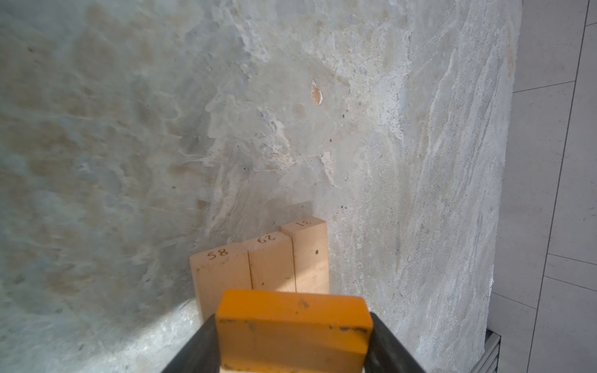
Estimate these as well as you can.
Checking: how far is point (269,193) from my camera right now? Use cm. 12.2
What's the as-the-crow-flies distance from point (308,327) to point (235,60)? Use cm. 11.2
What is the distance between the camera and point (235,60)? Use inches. 4.2
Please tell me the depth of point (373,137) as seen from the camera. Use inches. 6.6
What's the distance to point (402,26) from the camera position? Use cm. 17.3
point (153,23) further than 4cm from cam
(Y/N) Y
